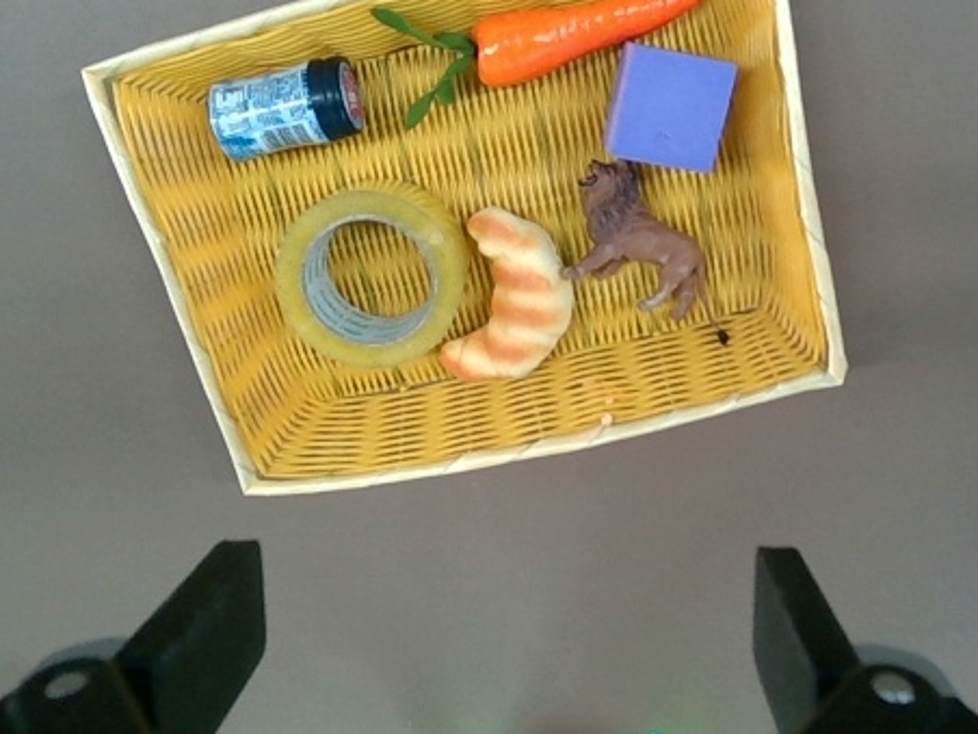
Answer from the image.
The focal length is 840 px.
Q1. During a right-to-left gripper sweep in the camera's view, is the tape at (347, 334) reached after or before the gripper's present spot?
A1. after

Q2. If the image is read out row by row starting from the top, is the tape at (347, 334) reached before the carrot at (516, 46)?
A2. no

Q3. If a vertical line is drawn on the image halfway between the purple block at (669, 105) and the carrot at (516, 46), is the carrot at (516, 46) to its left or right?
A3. left

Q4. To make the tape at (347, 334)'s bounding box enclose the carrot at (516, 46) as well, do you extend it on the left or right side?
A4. right

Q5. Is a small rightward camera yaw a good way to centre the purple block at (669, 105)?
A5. yes

